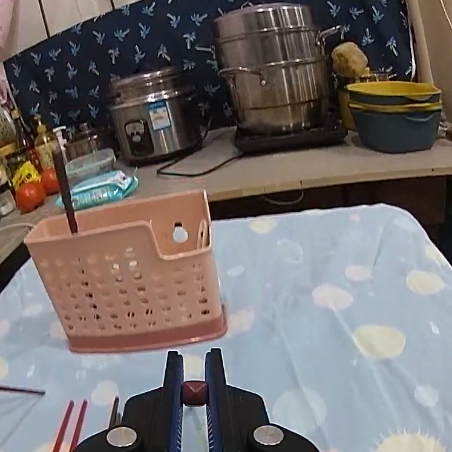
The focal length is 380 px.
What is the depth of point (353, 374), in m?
0.305
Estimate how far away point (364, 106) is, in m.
0.702
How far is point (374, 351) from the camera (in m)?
0.321
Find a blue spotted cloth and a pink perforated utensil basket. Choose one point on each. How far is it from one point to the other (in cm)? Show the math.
Blue spotted cloth: pixel (60, 78), depth ≈ 118.3 cm
Pink perforated utensil basket: pixel (131, 282), depth ≈ 36.2 cm
Difference in the image plane ≈ 83.7 cm
Depth difference = 118.3 - 36.2 = 82.1 cm
Straight-line distance = √(difference in the image plane² + depth difference²) = √(83.7² + 82.1²) = 117.2 cm
